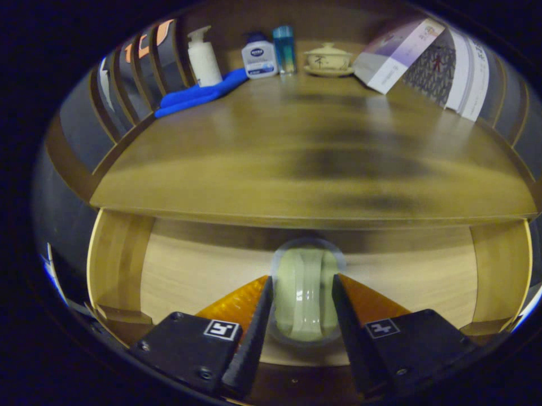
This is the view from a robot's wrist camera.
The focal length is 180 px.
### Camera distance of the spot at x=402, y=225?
0.071 metres

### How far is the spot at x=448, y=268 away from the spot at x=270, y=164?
0.238 metres

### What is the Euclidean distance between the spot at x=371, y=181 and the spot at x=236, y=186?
0.073 metres

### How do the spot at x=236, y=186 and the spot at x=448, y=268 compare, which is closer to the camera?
The spot at x=236, y=186

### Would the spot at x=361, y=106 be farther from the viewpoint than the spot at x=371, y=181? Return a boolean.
True

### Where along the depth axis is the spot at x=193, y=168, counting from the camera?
0.119 metres

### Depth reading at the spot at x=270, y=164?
0.105 metres

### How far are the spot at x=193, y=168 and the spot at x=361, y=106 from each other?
0.165 metres

